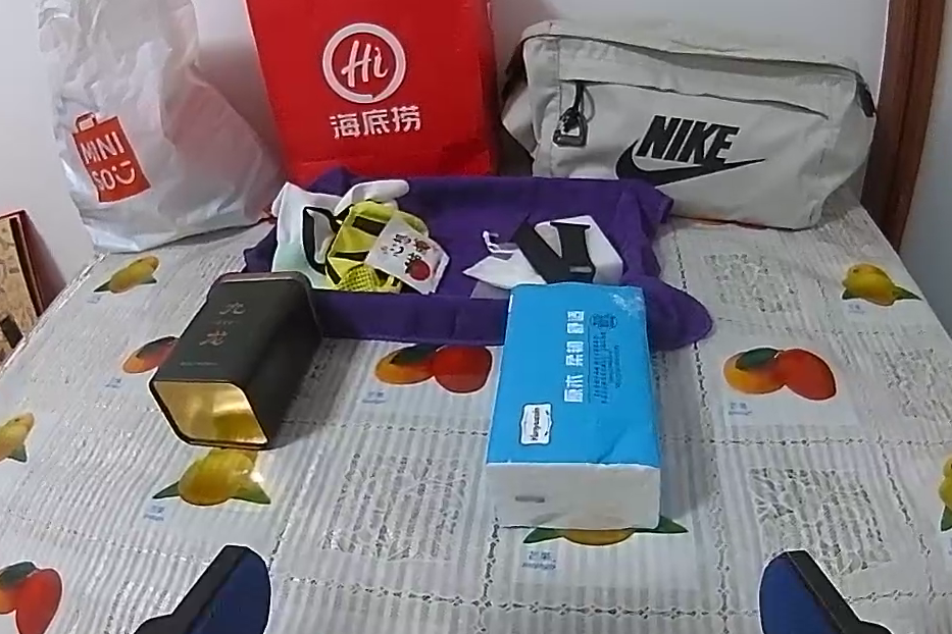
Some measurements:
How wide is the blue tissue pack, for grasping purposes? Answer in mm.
Around 86 millimeters, I'd say.
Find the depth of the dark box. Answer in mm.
Close to 354 millimeters.
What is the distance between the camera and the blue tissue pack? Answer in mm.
Approximately 305 millimeters.
